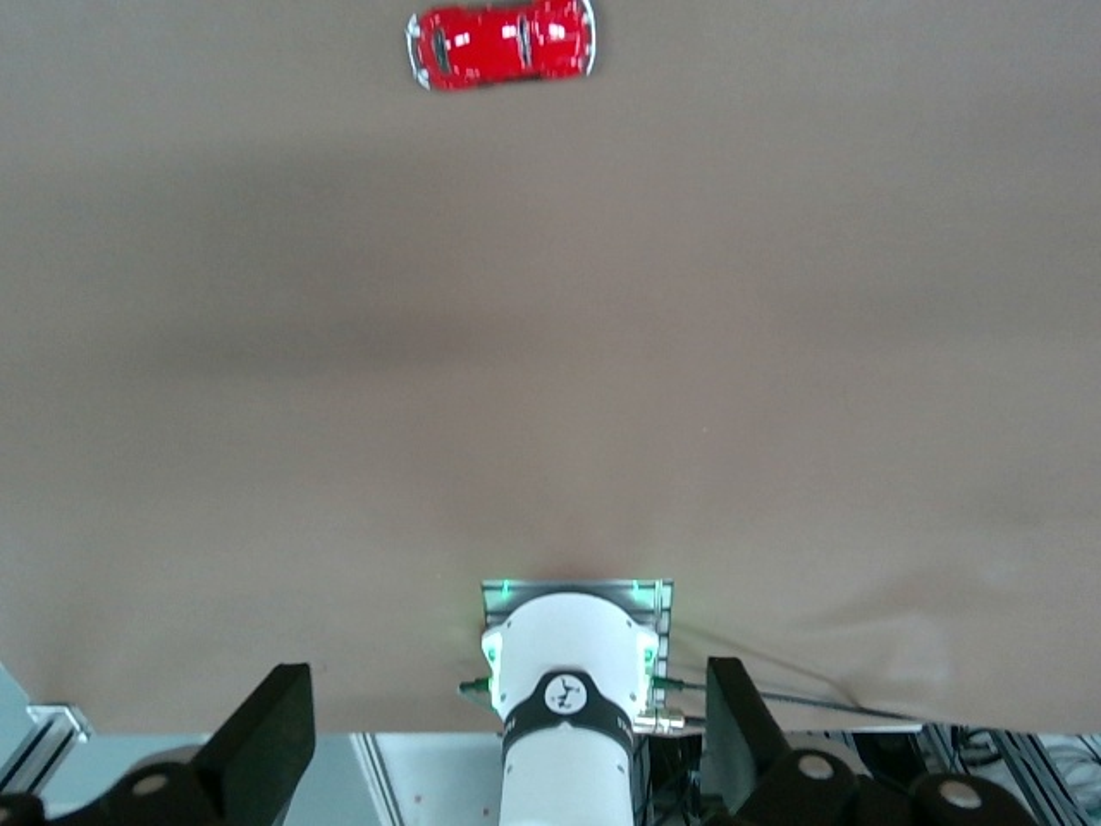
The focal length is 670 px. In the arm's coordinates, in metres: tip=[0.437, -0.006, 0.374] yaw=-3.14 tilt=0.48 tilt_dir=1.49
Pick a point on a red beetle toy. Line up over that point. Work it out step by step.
Red beetle toy: at (504, 45)
Where the gripper would land: (561, 225)
Error right in the image ~ -0.032 m
Error up in the image ~ 0.115 m
Image right, in the arm's axes = (cos(yaw), sin(yaw)) = (cos(-3.14), sin(-3.14)) = (-1.000, -0.002)
Image up, in the arm's axes = (-sin(yaw), cos(yaw)) = (0.002, -1.000)
Move = error right * image right + error up * image up = -0.032 * (-1.000, -0.002) + 0.115 * (0.002, -1.000) = (0.032, -0.115) m
Target = tip + move = (0.437, -0.006) + (0.032, -0.115) = (0.469, -0.121) m
Length of the move = sqrt(0.032**2 + (-0.115)**2) = 0.119 m
Lined up to begin with (within 0.02 m)? 0.119 >= 0.02, so no
